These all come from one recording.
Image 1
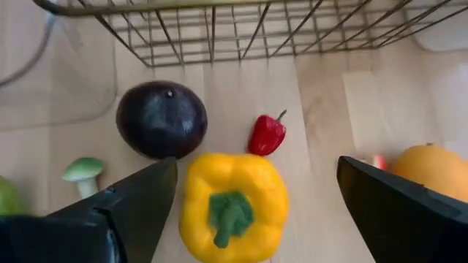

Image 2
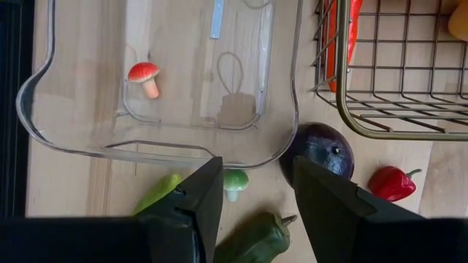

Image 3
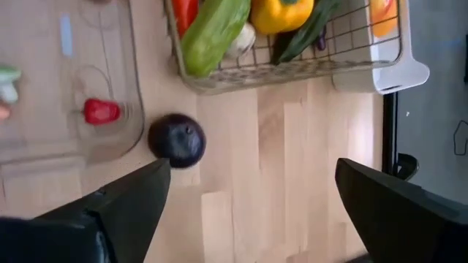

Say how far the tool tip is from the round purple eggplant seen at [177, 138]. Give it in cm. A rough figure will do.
About 17 cm.
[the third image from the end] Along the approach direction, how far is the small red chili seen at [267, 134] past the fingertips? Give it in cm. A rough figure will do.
About 9 cm.
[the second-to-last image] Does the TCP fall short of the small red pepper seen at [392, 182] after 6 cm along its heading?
Yes.
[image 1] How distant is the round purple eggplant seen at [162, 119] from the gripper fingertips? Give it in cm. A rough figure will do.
About 9 cm.
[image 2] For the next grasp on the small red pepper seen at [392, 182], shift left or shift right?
Right.
